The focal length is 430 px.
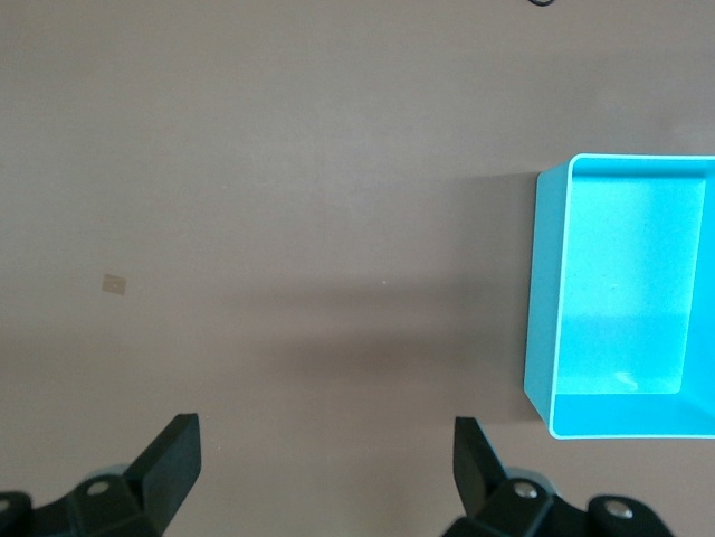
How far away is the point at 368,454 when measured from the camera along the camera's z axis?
0.598 metres

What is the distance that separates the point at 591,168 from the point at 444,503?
0.487 metres

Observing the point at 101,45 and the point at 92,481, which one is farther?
the point at 101,45

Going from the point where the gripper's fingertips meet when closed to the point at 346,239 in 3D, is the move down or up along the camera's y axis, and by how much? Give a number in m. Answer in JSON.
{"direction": "up", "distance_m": 0.099}

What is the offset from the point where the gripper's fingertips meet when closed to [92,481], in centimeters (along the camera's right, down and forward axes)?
(-5.6, -0.7, -5.7)

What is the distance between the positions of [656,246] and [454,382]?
321 mm

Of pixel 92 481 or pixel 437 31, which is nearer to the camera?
pixel 92 481

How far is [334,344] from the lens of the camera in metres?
0.577

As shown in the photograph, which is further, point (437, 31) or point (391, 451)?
point (391, 451)

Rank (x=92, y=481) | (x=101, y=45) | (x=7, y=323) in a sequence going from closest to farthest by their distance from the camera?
1. (x=92, y=481)
2. (x=101, y=45)
3. (x=7, y=323)

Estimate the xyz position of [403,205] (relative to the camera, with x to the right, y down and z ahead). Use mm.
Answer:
(56, -83, 554)

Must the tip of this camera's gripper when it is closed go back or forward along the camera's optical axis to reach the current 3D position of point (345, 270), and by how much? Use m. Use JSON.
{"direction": "forward", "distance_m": 0.400}

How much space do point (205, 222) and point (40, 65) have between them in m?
0.271

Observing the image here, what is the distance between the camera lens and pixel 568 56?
53.3 centimetres

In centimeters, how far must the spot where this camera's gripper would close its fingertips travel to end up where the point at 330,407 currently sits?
44.4

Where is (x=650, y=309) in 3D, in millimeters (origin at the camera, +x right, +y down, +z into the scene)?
(391, 53, 577)

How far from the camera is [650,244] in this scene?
56.4 centimetres

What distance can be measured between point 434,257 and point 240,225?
253 millimetres

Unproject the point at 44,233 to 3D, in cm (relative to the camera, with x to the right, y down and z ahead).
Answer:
(-40.7, -4.8, 55.1)

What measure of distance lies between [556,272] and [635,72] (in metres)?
0.285

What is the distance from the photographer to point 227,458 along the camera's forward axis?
0.595m

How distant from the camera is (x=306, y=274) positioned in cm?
56.4

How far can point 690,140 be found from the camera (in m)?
0.549

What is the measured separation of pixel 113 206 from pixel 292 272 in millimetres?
242

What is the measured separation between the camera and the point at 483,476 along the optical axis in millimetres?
115

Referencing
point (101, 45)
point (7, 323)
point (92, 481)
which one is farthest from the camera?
point (7, 323)

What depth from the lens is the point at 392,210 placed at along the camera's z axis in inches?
21.85
